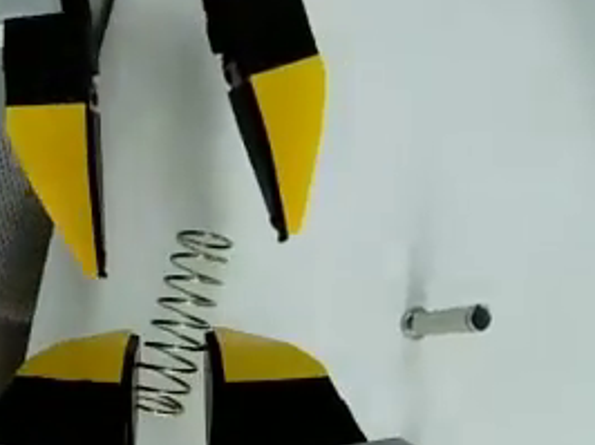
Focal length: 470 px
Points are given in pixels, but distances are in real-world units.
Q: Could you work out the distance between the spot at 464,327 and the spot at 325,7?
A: Around 0.201 metres.
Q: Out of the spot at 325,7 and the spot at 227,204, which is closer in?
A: The spot at 227,204.
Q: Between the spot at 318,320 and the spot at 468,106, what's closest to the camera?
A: The spot at 318,320.
